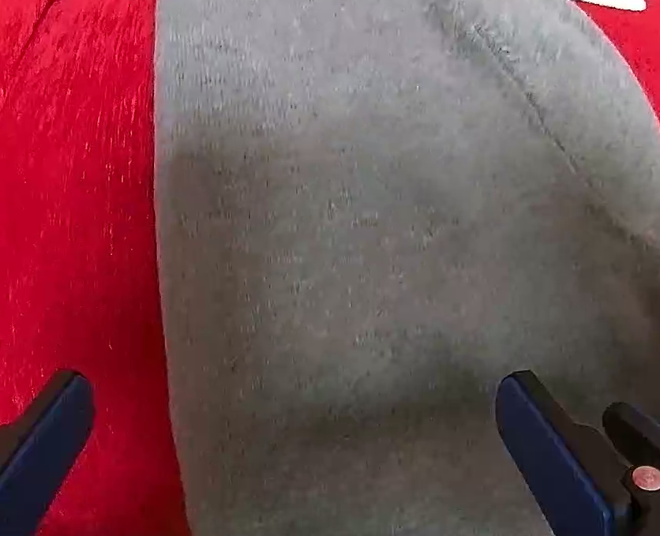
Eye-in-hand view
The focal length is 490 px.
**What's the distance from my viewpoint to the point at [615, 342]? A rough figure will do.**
6 in

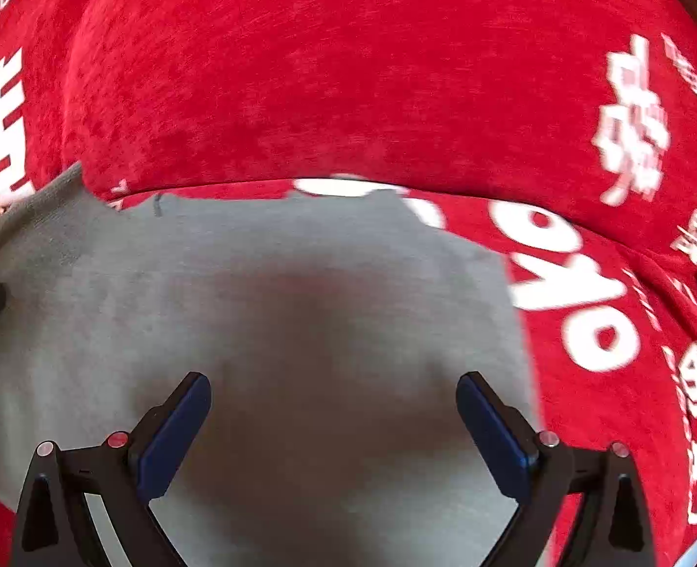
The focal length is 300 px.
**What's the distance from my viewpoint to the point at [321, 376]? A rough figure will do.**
6 in

